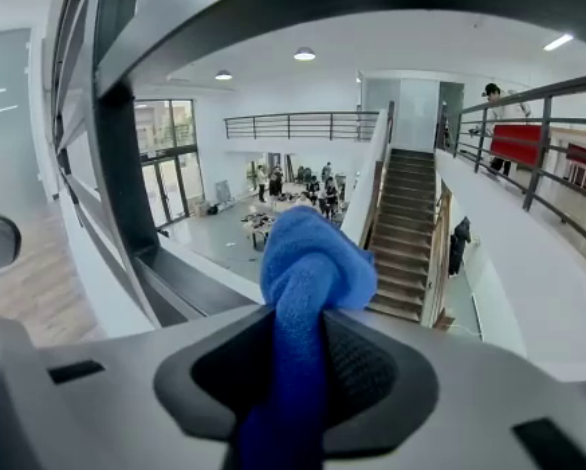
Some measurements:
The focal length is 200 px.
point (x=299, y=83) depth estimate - 555.7 cm
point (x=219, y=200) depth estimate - 829.5 cm
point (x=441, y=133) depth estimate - 403.0 cm
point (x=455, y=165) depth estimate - 280.0 cm
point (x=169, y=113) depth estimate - 560.8 cm
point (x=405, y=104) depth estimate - 544.1 cm
